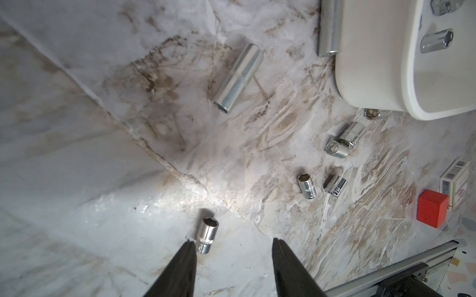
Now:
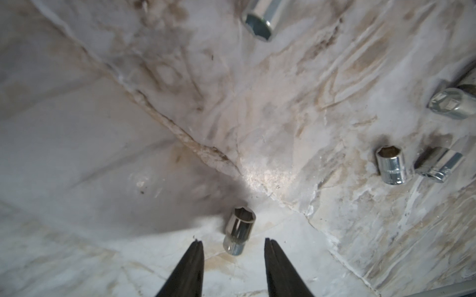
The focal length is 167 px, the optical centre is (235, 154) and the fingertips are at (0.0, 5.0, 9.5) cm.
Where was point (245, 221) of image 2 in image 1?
[212, 227]
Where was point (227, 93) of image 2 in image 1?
[201, 140]
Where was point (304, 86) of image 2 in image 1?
[249, 137]
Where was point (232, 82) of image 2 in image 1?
[204, 134]
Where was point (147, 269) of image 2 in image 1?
[130, 274]
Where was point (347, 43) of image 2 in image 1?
[273, 114]
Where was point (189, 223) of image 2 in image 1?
[168, 232]
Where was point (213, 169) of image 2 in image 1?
[189, 190]
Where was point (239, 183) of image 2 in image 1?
[208, 200]
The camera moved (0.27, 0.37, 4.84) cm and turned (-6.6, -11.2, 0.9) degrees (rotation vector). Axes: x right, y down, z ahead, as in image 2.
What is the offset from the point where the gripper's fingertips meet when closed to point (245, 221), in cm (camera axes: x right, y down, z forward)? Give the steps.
Same point in image 1: (212, 227)
Lens distortion: small, but non-square pixels can throw off triangulation
Depth by eye ~ 9.7 cm
Right of the camera ~ 0.6 cm
Down from the camera ~ 3.7 cm
From the fingertips = (right, down, depth) - fingertips = (0.6, 3.7, 9.7) - (0.0, 5.0, 9.5) = (0.6, -1.3, 0.2) cm
Is that point where the fingertips would close? maybe
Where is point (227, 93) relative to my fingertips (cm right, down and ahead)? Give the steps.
Same point in image 1: (201, 140)
Lens distortion: small
Corrected for the turn = (201, 140) rotated by (6.6, 11.2, -0.9) degrees = (233, 121)
Disparity in y = 121 - 93 = 28 px
Pixels from centre = 121 - 154 = -33 px
Depth = (focal length * move down - pixels from centre * move ahead) / disparity = (167 * 0.37 - (-33) * 4.84) / 28 = (61.79 - (-159.72)) / 28 = 221.51 / 28 = 7.9 cm
Right of the camera ~ -0.4 cm
Down from the camera ~ -2.7 cm
From the fingertips = (right, down, depth) - fingertips = (-0.4, -2.7, 7.9) - (0.0, 5.0, 9.5) = (-0.4, -7.7, -1.6) cm
Is that point where the fingertips would close? no
